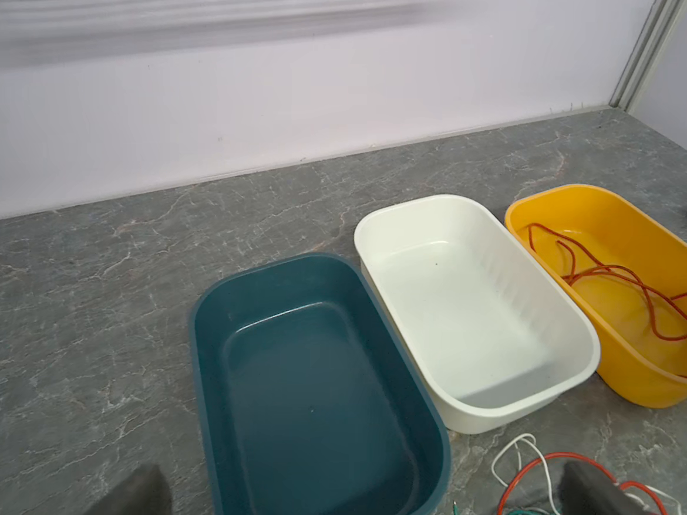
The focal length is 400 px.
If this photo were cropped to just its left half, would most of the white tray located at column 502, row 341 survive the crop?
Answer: No.
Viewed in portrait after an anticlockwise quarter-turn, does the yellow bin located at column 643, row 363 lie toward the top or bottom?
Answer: Top.
